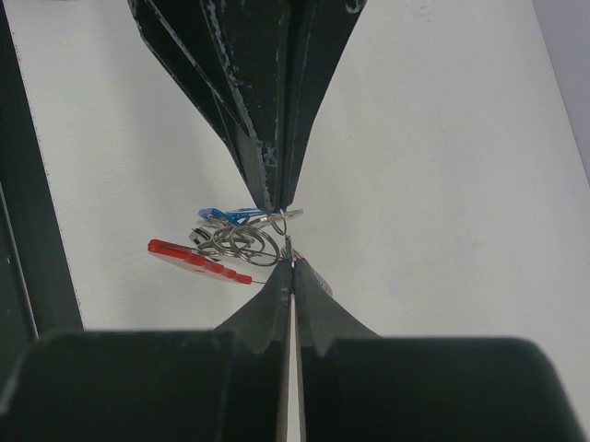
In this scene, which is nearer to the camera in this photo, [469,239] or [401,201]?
[401,201]

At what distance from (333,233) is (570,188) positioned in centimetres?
40.8

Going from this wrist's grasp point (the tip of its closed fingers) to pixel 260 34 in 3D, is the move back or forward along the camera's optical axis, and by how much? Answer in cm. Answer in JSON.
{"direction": "back", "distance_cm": 6.5}

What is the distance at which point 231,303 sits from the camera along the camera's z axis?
34.4 cm

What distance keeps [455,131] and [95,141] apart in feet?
1.387

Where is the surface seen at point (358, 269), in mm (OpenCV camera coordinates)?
(68, 48, 396)

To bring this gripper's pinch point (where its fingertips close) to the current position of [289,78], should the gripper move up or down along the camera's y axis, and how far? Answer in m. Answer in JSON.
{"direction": "up", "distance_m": 0.058}

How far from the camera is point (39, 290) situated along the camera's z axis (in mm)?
293

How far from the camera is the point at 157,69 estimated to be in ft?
1.139

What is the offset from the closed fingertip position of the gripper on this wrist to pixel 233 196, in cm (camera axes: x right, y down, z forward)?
(-6.0, -4.7, 20.8)

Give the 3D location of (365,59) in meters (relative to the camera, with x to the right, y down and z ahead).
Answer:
(0.085, -0.203, 0.437)

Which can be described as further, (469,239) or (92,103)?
(469,239)

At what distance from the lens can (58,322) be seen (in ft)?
0.967

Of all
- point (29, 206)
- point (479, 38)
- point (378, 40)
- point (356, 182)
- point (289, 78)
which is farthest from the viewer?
point (479, 38)

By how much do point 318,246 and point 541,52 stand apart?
49.6 cm

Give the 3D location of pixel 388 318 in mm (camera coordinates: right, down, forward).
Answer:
(103, 103, 401)

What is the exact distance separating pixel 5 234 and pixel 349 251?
31.3 centimetres

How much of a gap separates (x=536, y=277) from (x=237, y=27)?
0.546 metres

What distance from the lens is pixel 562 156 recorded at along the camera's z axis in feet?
1.780

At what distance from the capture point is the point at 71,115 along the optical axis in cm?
31.6

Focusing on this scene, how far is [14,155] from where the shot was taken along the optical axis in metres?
0.299

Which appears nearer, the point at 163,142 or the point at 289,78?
the point at 289,78

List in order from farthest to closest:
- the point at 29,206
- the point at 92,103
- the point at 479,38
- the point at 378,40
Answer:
the point at 479,38, the point at 378,40, the point at 92,103, the point at 29,206

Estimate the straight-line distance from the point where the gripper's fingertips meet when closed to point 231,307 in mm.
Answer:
212

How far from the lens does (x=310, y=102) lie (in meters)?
0.109

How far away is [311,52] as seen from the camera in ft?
0.310

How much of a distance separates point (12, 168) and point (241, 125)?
285 mm
